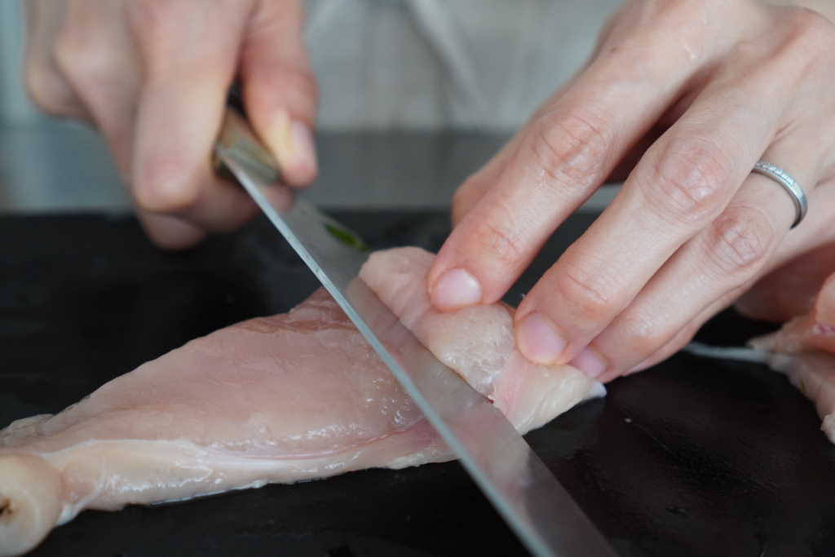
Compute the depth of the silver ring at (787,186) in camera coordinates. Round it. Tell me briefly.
About 24cm from the camera.

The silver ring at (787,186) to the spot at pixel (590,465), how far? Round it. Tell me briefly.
Around 9cm.

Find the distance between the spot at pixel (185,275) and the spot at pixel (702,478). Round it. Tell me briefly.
About 18cm apart.

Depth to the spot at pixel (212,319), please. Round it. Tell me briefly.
It's roughly 27cm from the lens.

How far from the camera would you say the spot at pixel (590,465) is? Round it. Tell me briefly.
22cm, roughly.

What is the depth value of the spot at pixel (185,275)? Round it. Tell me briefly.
Depth: 30cm.

